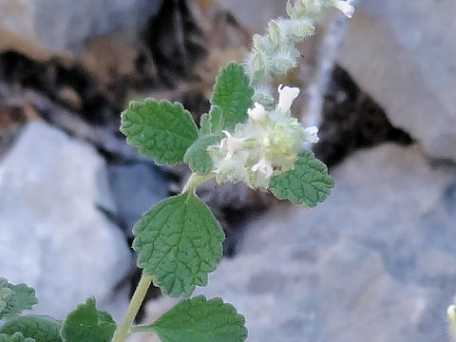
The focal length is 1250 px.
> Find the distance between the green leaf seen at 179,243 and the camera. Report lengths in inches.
Its depth is about 10.6 in.
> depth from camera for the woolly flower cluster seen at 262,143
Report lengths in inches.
The depth is 8.9 in.
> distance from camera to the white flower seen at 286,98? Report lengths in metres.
0.239 m from the camera.
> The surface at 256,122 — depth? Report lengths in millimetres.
230 mm from the camera.
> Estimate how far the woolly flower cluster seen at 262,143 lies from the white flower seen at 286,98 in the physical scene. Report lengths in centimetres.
It comes to 1.6 cm.
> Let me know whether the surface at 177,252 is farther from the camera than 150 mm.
Yes
